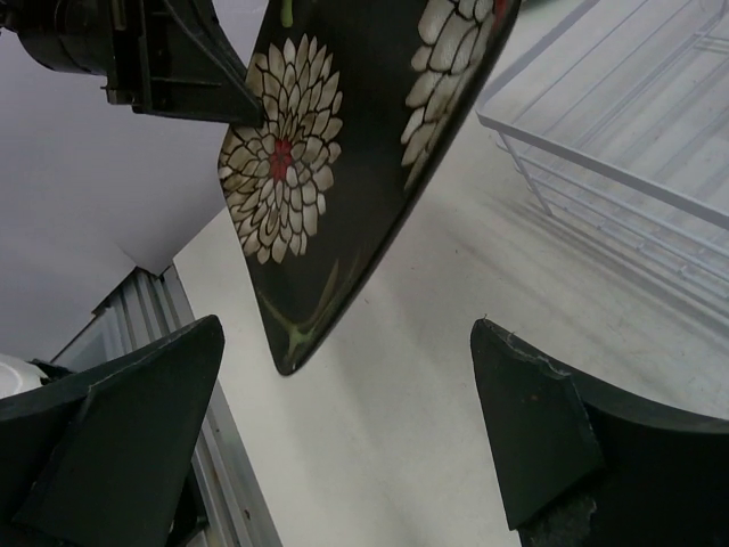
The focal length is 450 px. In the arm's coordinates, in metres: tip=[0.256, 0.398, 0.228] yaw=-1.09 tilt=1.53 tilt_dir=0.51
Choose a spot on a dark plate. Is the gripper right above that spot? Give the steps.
Dark plate: at (368, 84)
Where the gripper would land: (508, 467)
Gap right in the picture ≈ 0.019 m (measured parallel to the ground, though from here the point appears left of the landing spot)
Gap up in the picture ≈ 0.107 m
Picture right, in the arm's axes = (cos(yaw), sin(yaw)) = (cos(-1.09), sin(-1.09)) = (0.462, -0.887)
Picture up, in the arm's axes = (-sin(yaw), cos(yaw)) = (0.887, 0.462)
Move = gap right × picture right + gap up × picture up = 0.019 × (0.462, -0.887) + 0.107 × (0.887, 0.462) = (0.104, 0.033) m
Goal = tip + move = (0.256, 0.398) + (0.104, 0.033) = (0.360, 0.431) m
Length of the move = √(0.104² + 0.033²) = 0.109 m
Lined up (within 0.02 m)? 0.109 ≥ 0.02, so no
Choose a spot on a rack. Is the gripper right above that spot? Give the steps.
Rack: at (608, 116)
Where the gripper would land: (508, 467)
Gap right in the picture ≈ 0.142 m
Gap up in the picture ≈ 0.270 m
Picture right, in the arm's axes = (cos(yaw), sin(yaw)) = (cos(-1.09), sin(-1.09)) = (0.462, -0.887)
Picture up, in the arm's axes = (-sin(yaw), cos(yaw)) = (0.887, 0.462)
Move = gap right × picture right + gap up × picture up = 0.142 × (0.462, -0.887) + 0.270 × (0.887, 0.462) = (0.305, -0.001) m
Goal = tip + move = (0.256, 0.398) + (0.305, -0.001) = (0.561, 0.397) m
Length of the move = √(0.305² + (-0.001)²) = 0.305 m
Lined up (within 0.02 m)? 0.305 ≥ 0.02, so no
